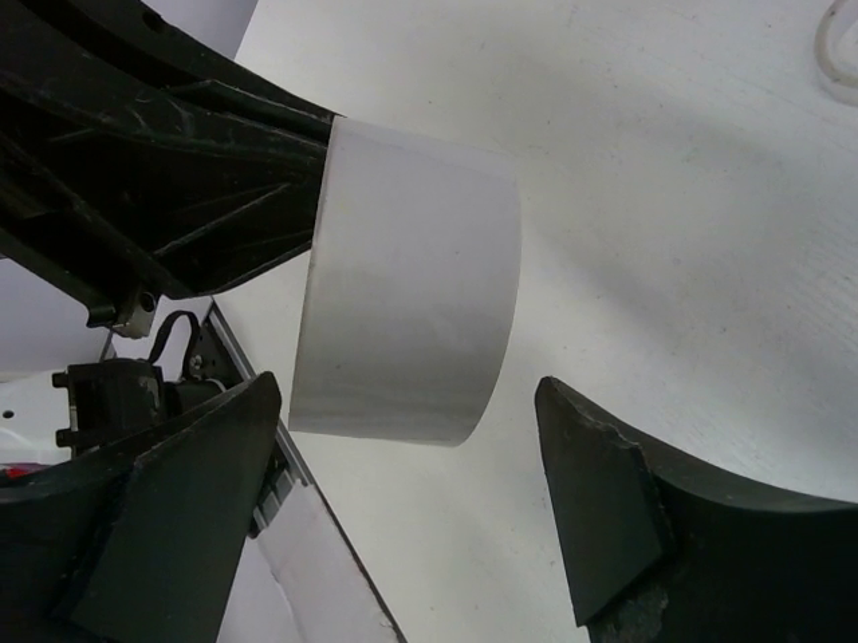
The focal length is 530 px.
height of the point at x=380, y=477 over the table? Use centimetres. 0.0
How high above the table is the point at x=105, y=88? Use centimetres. 24.2
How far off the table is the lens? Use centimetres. 28.3
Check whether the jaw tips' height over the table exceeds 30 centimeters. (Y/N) N
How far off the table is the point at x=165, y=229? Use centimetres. 21.5
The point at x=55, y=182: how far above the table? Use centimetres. 24.6
